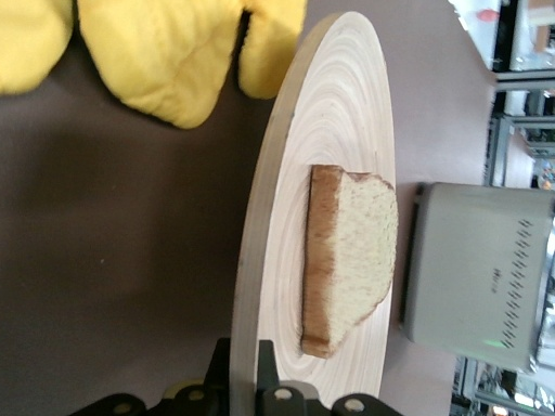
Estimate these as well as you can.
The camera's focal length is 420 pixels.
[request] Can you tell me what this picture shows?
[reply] A black gripper is at the edge of a round wooden board holding a slice of bread, with a pale toaster and yellow mitt-like fabric nearby on a brownish-grey surface.
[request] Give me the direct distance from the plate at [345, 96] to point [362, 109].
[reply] Around 31mm
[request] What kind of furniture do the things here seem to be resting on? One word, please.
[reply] Table
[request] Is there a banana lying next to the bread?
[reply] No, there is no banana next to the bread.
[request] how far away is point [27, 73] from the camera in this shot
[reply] Around 135mm
